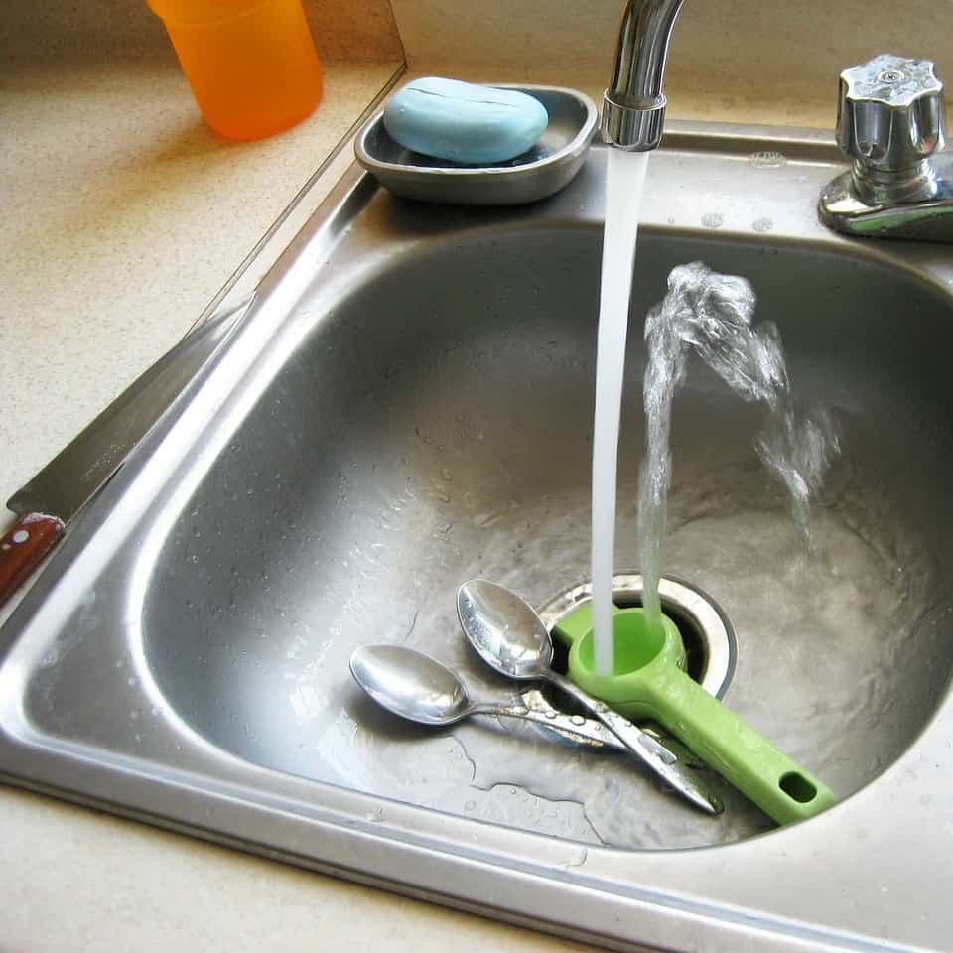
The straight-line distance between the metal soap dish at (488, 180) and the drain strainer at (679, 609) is twenty-four centimetres.
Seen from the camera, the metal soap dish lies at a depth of eighty-six centimetres.
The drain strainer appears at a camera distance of eighty-five centimetres.
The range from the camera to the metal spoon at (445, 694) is seventy-nine centimetres.
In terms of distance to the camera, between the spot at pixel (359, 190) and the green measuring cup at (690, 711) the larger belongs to the spot at pixel (359, 190).
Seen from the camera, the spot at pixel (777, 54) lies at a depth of ninety-five centimetres.
